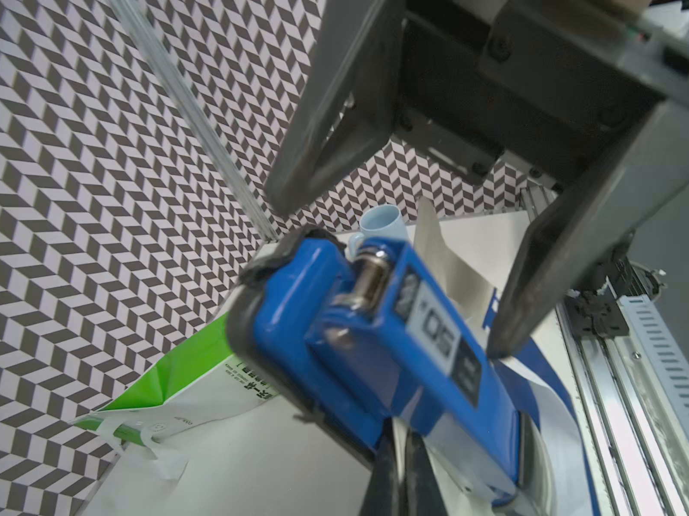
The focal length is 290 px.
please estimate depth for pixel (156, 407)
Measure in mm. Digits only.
441

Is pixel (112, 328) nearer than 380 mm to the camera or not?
Nope

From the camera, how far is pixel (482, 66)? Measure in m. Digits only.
0.098

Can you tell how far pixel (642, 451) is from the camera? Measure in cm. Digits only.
25.3

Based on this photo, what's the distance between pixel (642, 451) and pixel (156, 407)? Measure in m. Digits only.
0.610

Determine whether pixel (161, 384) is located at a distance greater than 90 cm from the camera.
Nope

